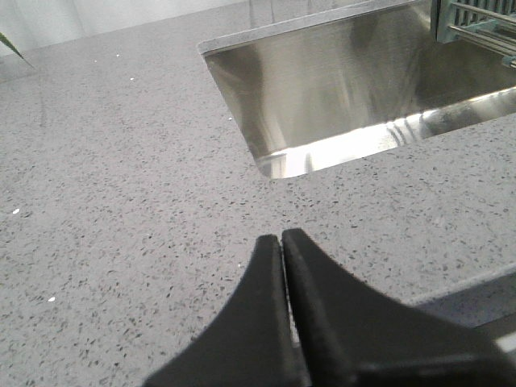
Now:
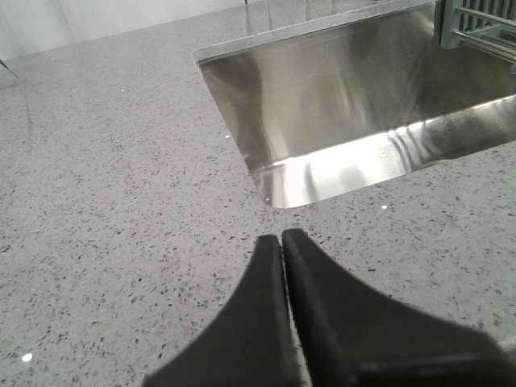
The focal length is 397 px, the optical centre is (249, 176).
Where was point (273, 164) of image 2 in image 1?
[273, 153]
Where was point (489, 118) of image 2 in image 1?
[486, 110]
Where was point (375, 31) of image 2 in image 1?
[373, 24]
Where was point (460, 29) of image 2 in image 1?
[456, 24]
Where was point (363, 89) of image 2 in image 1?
[362, 81]
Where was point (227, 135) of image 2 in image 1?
[230, 118]
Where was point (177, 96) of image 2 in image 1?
[183, 83]
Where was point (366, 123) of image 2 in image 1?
[365, 114]
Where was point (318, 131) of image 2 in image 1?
[318, 122]
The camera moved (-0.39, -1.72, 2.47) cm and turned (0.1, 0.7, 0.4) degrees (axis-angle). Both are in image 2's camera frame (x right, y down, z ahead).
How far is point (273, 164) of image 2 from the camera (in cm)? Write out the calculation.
Same point in image 1: (273, 153)
Lens distortion: small
Without the rotation = (273, 153) rotated by (-0.1, -0.7, -0.4) degrees = (268, 154)
Parallax in y = 154 - 164 = -10 px
Pixels from centre = 154 - 176 = -22 px
Depth = (focal length * move down - pixels from centre * move ahead) / parallax = (397 * (-1.72) - (-22) * 2.47) / (-10) = (-682.84 - (-54.34)) / (-10) = -628.5 / (-10) = 62.9 cm
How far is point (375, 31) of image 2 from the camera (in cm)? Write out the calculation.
Same point in image 1: (373, 24)
Lens distortion: small
Without the rotation = (373, 24) rotated by (-0.1, -0.7, -0.4) degrees = (367, 25)
Parallax in x = 367 - 375 = -8 px, too small to triangulate
Depth ≈ 55.5 cm
